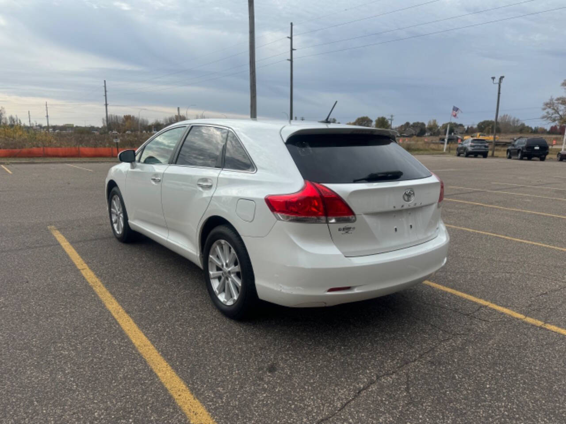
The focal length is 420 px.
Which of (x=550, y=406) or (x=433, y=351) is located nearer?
(x=550, y=406)

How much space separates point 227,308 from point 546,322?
271 centimetres

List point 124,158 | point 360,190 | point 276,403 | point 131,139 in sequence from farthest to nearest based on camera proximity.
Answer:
point 131,139 → point 124,158 → point 360,190 → point 276,403

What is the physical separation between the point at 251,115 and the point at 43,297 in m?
17.5

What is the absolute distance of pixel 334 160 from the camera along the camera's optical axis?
3.14m

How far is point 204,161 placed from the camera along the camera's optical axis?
12.8ft

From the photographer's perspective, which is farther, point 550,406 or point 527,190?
point 527,190

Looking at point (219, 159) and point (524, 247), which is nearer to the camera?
point (219, 159)

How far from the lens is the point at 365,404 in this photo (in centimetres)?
245

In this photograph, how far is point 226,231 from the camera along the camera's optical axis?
331 cm

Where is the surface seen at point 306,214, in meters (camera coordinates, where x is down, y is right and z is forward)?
(0.02, 0.16, 2.82)

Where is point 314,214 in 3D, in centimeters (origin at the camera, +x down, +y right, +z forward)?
(2, 21, 282)

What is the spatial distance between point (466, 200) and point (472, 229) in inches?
149

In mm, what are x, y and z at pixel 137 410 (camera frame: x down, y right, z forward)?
(1125, -824, 2365)

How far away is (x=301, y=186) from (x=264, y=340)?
122 cm

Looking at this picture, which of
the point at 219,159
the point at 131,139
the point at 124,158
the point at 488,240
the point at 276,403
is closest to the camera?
the point at 276,403

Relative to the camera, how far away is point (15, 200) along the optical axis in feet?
30.6

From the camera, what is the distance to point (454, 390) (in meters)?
2.60

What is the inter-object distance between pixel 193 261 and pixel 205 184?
2.66ft

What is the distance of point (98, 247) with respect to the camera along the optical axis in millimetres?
5551

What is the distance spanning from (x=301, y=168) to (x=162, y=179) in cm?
194

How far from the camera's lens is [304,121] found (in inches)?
153

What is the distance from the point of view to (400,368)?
9.30ft
